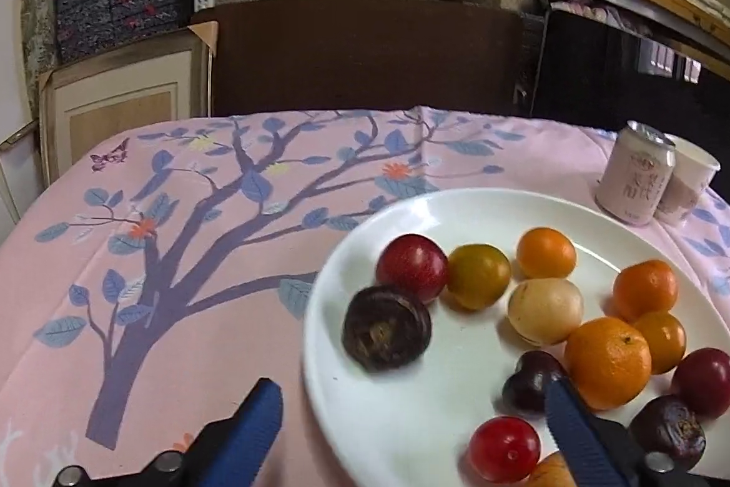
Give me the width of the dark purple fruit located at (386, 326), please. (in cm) ~4.2 cm
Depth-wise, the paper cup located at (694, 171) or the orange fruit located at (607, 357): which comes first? the orange fruit
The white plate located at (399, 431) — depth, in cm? ~16.2 cm
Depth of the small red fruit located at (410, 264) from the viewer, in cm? ~19.8 cm
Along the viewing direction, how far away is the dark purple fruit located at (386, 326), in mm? ~179 mm
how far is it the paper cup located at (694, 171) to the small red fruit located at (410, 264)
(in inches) ~12.6 in
